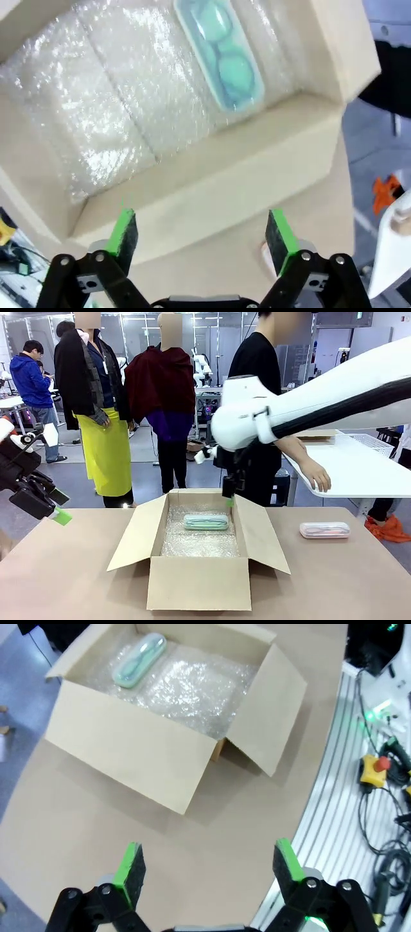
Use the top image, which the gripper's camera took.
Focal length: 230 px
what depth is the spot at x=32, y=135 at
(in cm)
24.3 cm.

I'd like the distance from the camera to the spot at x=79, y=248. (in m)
0.355 m.

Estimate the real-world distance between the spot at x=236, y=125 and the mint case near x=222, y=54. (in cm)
9.2 cm.

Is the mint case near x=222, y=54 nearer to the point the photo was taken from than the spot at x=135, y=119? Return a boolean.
True

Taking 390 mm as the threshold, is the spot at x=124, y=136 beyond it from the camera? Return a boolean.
False

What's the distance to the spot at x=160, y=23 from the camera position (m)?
0.240 m.

